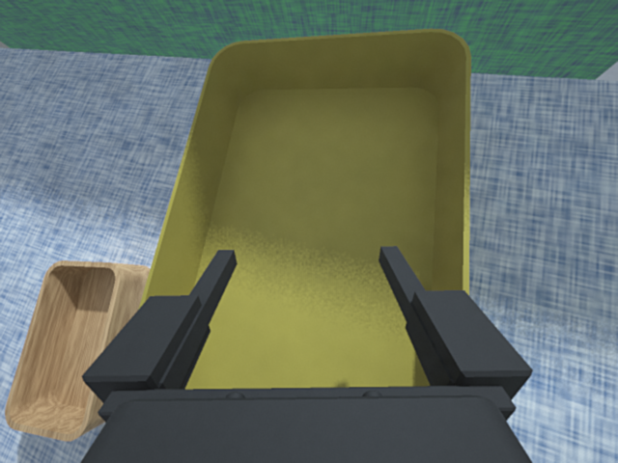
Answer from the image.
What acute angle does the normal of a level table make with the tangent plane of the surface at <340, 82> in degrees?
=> 0 deg
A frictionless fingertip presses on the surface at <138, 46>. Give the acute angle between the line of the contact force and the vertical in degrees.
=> 90 deg
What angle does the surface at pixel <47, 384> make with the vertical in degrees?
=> 0 deg
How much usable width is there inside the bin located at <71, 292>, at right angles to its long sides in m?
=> 0.076 metres
